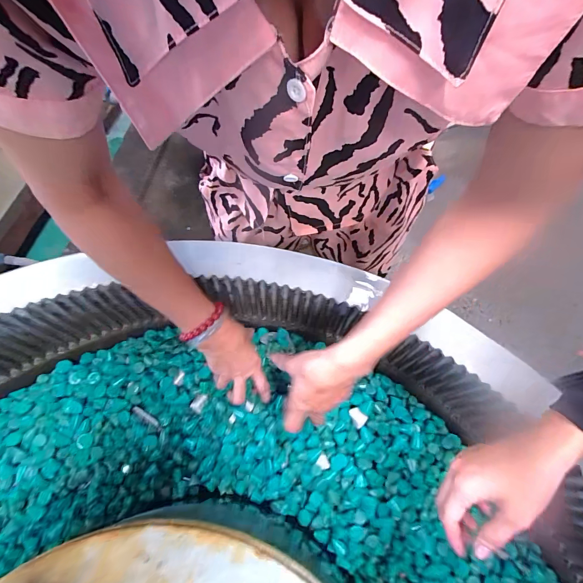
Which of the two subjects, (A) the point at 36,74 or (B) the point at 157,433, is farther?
(B) the point at 157,433

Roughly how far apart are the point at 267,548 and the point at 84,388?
362mm

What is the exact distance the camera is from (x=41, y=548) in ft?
1.369

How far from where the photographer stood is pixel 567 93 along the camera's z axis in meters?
0.157

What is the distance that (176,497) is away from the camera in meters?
0.480

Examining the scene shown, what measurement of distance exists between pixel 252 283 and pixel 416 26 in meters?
0.327

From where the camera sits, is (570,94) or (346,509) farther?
(346,509)

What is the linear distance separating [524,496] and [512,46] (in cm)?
32.5

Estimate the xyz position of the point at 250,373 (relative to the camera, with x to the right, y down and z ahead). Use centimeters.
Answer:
(-5.8, 11.8, 45.8)

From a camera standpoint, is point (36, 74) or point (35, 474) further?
point (35, 474)

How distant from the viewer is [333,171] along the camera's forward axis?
0.273 meters

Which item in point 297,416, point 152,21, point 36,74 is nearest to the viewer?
point 152,21

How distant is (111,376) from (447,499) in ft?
1.536

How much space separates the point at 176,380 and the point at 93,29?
439 mm

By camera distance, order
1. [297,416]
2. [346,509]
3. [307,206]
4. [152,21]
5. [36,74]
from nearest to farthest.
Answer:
[152,21] → [36,74] → [297,416] → [307,206] → [346,509]

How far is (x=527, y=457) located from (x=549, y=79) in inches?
11.52

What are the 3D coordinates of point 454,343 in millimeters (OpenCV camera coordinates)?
(200, 64, 392)

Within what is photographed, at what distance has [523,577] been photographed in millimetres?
398

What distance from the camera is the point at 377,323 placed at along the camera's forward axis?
299mm

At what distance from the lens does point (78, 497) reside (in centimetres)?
44.5

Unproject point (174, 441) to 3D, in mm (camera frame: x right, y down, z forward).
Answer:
(-176, 224, 478)

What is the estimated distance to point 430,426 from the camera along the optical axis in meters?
0.483

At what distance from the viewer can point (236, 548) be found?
28.7 centimetres
